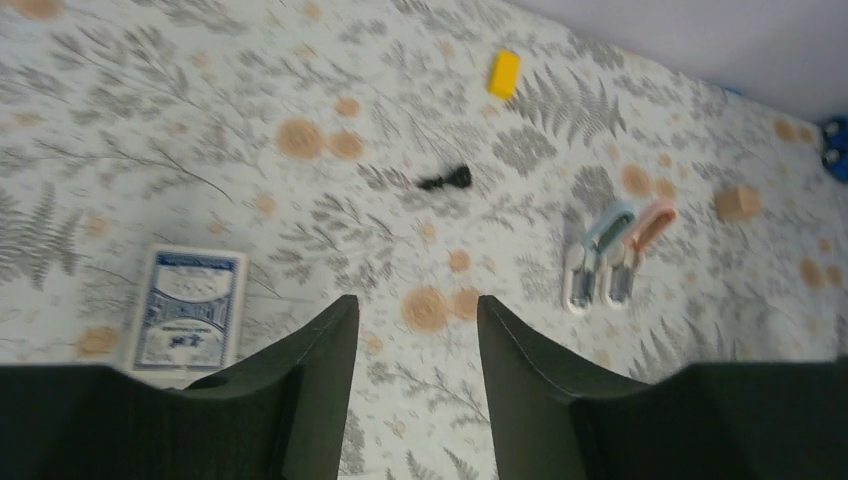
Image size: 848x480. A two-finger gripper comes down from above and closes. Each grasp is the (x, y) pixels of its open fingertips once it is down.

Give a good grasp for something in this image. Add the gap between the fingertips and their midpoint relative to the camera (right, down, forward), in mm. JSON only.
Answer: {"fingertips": [[450, 155], [456, 209]], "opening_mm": 53, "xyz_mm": [25, -58, 398]}

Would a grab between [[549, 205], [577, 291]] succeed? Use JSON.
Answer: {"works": false, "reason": "misses"}

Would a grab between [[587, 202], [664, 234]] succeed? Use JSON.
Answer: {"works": true}

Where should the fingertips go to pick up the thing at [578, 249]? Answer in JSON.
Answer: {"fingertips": [[588, 217], [660, 239]]}

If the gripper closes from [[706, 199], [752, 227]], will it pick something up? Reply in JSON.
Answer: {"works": true}

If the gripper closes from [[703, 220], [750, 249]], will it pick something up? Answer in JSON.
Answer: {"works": false, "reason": "misses"}

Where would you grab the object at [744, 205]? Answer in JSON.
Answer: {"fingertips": [[727, 181], [734, 235]]}

